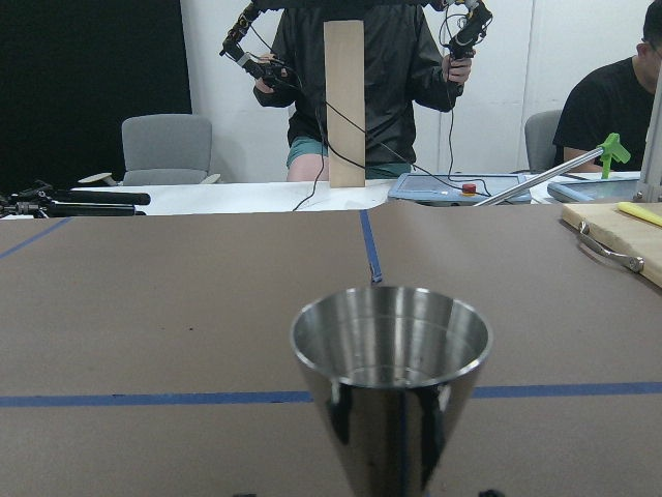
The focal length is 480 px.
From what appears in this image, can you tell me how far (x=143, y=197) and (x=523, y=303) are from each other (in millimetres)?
800

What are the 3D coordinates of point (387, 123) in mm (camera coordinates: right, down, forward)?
(180, -413, 1558)

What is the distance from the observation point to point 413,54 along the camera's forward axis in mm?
1567

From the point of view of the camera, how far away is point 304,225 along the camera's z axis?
596 millimetres

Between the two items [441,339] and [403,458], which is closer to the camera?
[403,458]

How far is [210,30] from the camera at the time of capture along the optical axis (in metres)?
2.274

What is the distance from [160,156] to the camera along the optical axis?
7.334 feet

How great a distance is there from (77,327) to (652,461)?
377 millimetres

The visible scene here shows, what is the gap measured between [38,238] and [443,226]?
489mm

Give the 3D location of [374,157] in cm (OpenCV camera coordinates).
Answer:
(14.3, -30.8, 158.7)

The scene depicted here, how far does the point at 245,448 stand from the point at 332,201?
0.916 m

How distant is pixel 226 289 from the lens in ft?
1.393

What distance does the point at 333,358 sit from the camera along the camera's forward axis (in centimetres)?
13.5

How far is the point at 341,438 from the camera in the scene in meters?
0.114

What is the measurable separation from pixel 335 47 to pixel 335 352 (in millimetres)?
1133

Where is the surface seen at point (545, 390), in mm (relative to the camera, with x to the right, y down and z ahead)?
(124, 81, 278)

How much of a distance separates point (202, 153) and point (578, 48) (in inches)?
74.70

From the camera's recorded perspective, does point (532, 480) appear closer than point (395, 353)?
No

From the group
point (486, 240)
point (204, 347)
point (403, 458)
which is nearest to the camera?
point (403, 458)

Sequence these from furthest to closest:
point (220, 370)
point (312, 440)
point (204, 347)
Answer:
point (204, 347), point (220, 370), point (312, 440)

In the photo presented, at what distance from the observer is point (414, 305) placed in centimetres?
13.6

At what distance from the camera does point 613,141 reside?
1159 millimetres

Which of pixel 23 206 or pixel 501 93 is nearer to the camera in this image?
pixel 23 206
